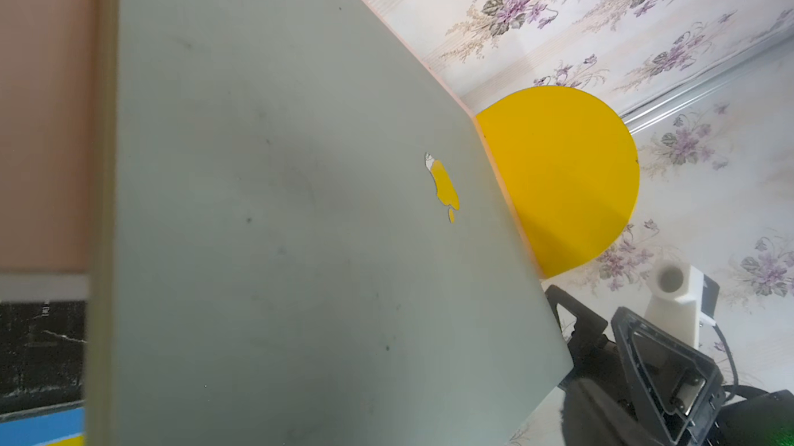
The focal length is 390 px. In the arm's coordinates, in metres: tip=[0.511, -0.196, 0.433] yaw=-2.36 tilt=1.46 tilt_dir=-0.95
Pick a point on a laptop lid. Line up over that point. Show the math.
Laptop lid: at (310, 230)
Going straight down, the gripper lands at: (380, 409)
Offset right in the picture ≈ -0.035 m
Offset up in the picture ≈ 0.030 m
Picture right, in the arm's axes = (cos(yaw), sin(yaw)) = (cos(-2.36), sin(-2.36)) = (-0.710, -0.704)
Picture up, in the arm's axes = (-sin(yaw), cos(yaw)) = (0.704, -0.710)
Move = offset right * picture right + offset up * picture up = -0.035 * (-0.710, -0.704) + 0.030 * (0.704, -0.710) = (0.046, 0.003) m
Goal = tip + move = (0.511, -0.196) + (0.046, 0.003) = (0.557, -0.193) m
Distance to move = sqrt(0.046^2 + 0.003^2) = 0.046 m
Lined up to begin with (within 0.02 m)? 0.046 >= 0.02, so no
